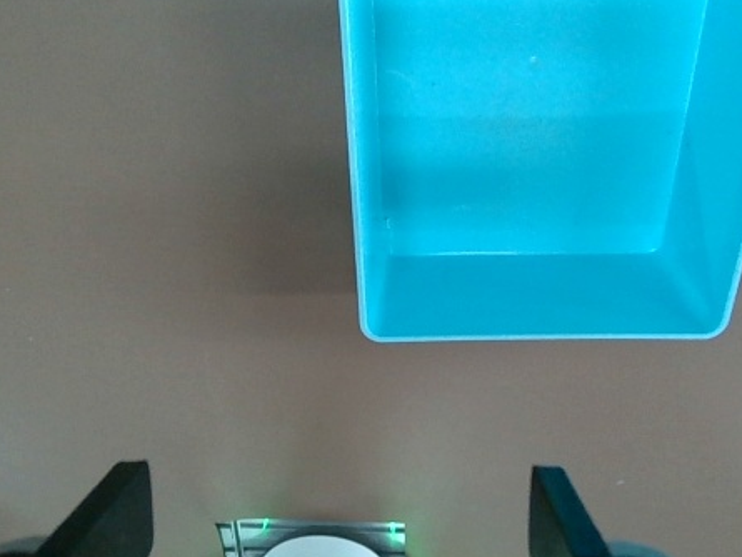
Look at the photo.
Straight-line range from the fingertips to the box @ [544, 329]: 286 millimeters.
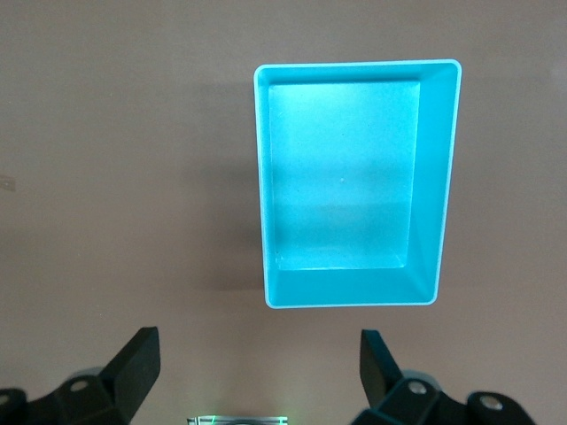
Straight-line range from the fingertips to the blue box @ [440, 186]: 365 millimeters.
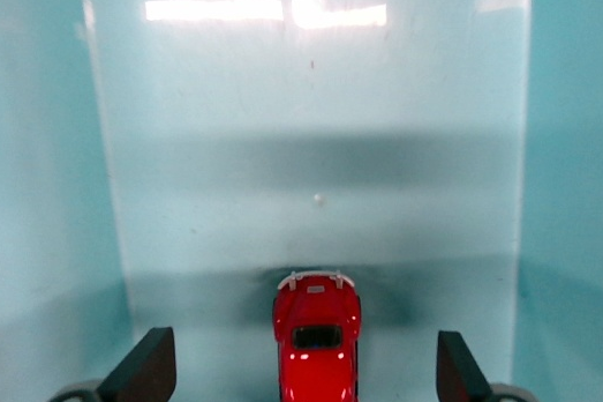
Straight-line range from the fingertips to the toy: 48 millimeters.
